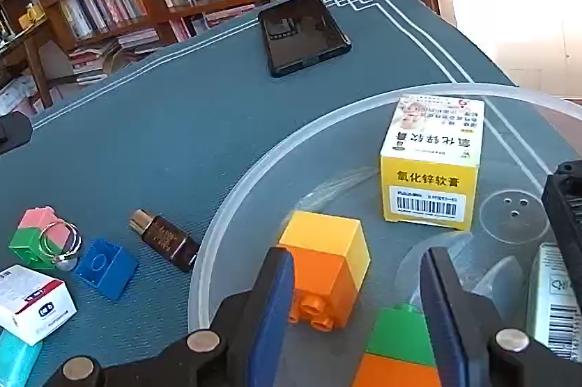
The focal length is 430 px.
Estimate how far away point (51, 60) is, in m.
1.811
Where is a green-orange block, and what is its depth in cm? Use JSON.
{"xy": [399, 365], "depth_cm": 13.0}
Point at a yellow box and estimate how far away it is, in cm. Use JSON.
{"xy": [432, 171], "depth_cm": 18.5}
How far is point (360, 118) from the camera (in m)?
0.240
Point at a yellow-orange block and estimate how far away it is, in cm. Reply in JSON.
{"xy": [326, 257], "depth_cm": 17.1}
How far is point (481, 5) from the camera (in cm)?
222.8
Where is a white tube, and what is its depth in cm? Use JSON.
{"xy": [556, 302], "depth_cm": 14.2}
